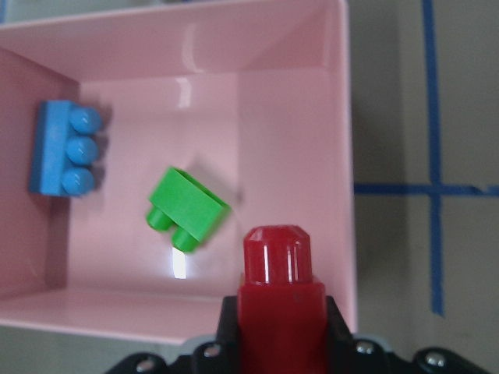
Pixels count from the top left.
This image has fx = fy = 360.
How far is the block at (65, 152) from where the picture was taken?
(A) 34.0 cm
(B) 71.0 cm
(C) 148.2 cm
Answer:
(A) 34.0 cm
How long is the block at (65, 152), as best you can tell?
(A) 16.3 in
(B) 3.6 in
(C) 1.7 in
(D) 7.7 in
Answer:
(B) 3.6 in
